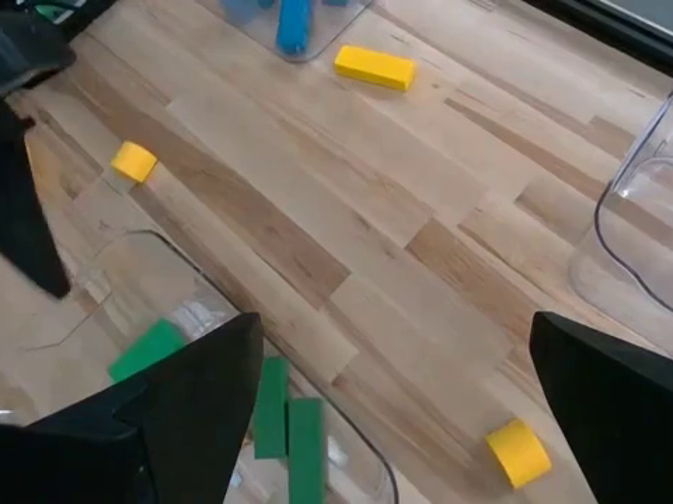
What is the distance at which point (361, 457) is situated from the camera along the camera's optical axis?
0.341 m

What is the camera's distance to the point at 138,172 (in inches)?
18.01

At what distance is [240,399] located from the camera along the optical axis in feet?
0.303

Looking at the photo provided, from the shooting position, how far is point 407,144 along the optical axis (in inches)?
16.52

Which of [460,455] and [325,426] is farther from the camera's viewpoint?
[325,426]

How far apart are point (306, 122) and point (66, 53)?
27.7cm

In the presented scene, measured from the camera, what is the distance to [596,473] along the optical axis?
3.17 inches

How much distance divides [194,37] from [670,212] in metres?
0.505

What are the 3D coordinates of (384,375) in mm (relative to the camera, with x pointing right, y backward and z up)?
(39, -357, -97)

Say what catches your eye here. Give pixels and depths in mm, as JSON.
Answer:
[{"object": "small yellow block", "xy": [518, 451], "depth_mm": 304}]

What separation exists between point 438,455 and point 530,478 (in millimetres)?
64

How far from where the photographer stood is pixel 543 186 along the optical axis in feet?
1.247

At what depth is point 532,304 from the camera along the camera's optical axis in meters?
0.352

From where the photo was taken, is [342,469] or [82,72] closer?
[342,469]

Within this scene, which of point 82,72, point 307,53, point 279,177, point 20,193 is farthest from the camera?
point 82,72

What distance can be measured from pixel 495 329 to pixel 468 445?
0.089 m

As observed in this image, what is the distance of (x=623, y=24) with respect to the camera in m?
0.400

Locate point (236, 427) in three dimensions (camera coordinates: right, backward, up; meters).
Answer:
(-0.020, -0.091, -0.035)
